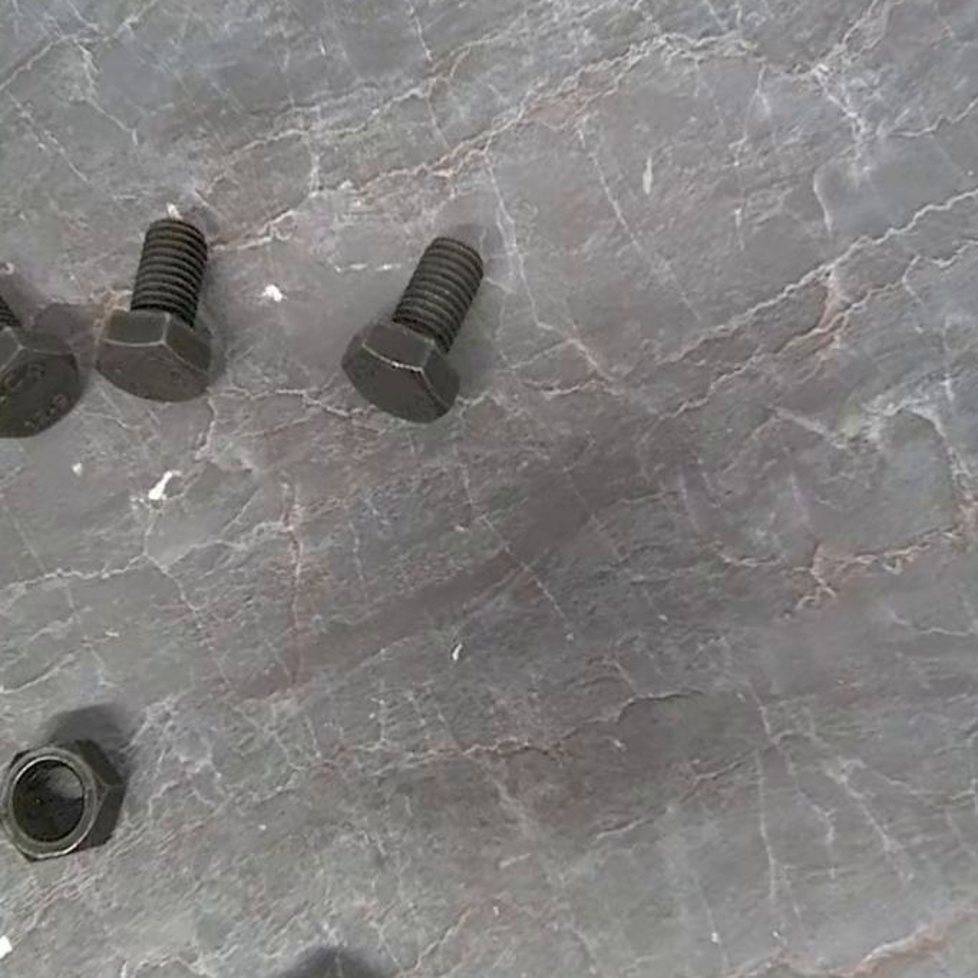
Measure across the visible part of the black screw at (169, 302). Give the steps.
Physical size ≈ 3.6 cm
Edge pixels: (145, 397), (190, 225)
Size in pixels = √((190 - 145)² + (397 - 225)²) = 178 px
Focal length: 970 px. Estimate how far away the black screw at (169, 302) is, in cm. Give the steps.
Depth = focal length × physical size / size in pixels = 970 × 3.6 / 178 = 19.6 cm
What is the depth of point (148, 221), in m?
0.222
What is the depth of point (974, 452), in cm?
19.6
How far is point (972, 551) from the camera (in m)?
0.193
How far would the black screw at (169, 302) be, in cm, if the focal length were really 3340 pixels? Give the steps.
Depth = focal length × physical size / size in pixels = 3340 × 3.6 / 178 = 67.6 cm
